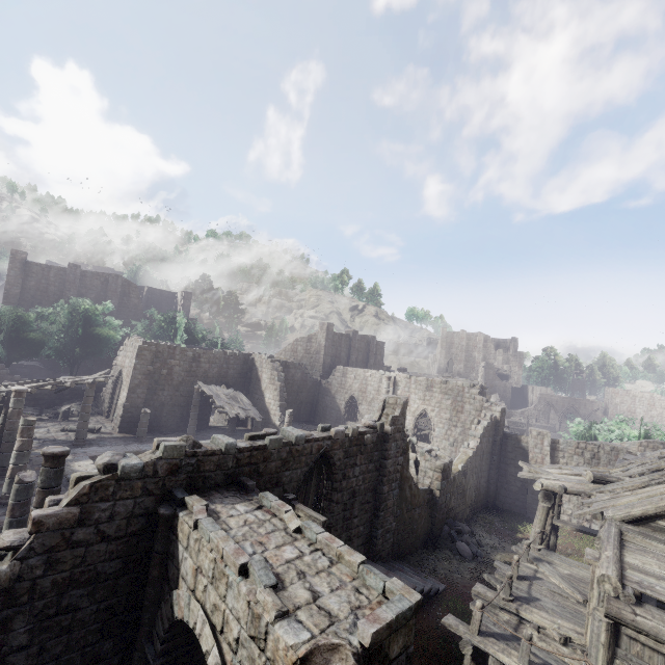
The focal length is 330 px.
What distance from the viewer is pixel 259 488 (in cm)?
984

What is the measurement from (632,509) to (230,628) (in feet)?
33.8

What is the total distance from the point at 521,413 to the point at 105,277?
74.3m

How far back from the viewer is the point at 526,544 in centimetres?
1244

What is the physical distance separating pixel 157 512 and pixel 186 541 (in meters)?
1.17

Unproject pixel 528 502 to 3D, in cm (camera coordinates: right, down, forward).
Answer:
(1440, 1249, 2444)

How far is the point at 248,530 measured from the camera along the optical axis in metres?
6.95

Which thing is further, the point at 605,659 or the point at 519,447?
the point at 519,447

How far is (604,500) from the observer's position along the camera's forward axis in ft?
34.0

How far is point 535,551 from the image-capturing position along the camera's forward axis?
43.9 ft

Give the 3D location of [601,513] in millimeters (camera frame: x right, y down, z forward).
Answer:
(7668, 5176, 9492)

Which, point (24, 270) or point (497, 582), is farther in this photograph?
point (24, 270)

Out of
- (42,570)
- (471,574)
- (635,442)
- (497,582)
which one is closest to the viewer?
(42,570)

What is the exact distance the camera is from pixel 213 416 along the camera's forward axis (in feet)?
113

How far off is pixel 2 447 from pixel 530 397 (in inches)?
3348

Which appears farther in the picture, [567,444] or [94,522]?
[567,444]

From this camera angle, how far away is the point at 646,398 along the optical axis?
59.0 m

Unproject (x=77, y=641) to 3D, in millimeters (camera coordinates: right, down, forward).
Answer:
(-5152, 6243, 6715)

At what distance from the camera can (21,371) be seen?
36.2 metres

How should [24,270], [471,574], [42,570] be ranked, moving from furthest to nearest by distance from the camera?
[24,270] → [471,574] → [42,570]

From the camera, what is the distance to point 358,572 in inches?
232

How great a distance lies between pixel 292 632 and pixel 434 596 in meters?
12.2

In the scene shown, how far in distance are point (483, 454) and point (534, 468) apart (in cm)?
963
